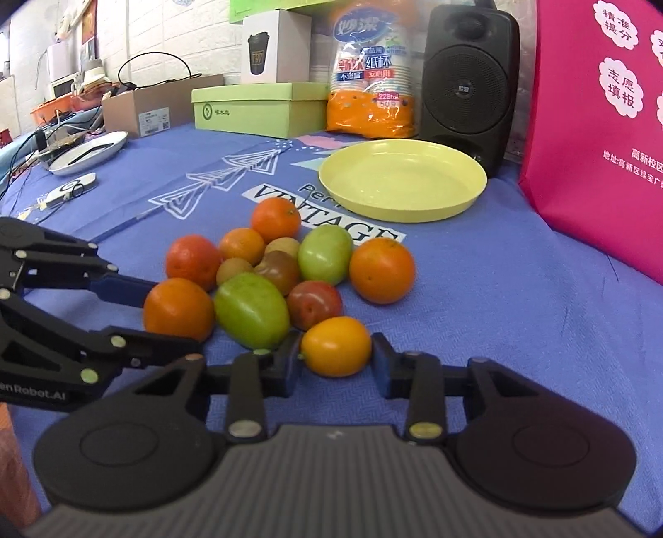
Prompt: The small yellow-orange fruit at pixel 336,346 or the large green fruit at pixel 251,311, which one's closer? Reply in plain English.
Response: The small yellow-orange fruit sits closer.

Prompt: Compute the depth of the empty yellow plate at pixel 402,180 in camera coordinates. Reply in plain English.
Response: Roughly 34.2 cm from the viewpoint.

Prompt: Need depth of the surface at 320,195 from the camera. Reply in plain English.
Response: Roughly 31.6 cm from the viewpoint.

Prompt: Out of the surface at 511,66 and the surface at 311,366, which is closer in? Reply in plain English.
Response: I'd say the surface at 311,366.

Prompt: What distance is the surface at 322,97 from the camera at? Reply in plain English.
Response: It's roughly 47.4 cm from the lens.

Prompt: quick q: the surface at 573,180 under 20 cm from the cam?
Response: No

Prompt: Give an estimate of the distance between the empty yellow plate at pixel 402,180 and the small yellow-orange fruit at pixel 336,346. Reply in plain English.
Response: I get 26.7 cm.

